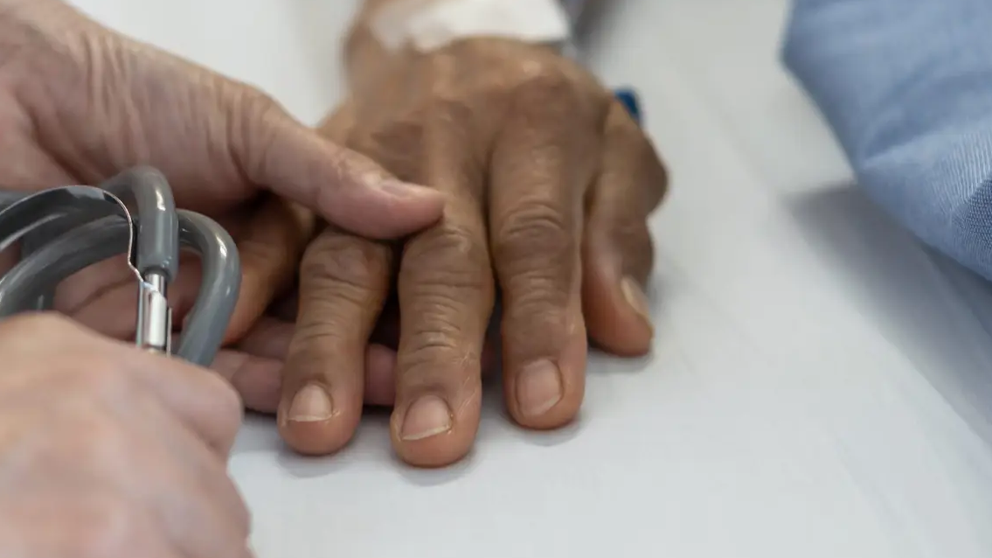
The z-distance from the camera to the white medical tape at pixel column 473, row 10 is 0.647 m.
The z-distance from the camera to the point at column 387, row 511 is 0.484 m.
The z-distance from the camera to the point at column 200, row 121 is 0.554 m.
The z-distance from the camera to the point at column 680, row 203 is 0.596 m.
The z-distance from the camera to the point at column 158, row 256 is 0.472 m.
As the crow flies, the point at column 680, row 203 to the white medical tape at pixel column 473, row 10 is 0.099 m.
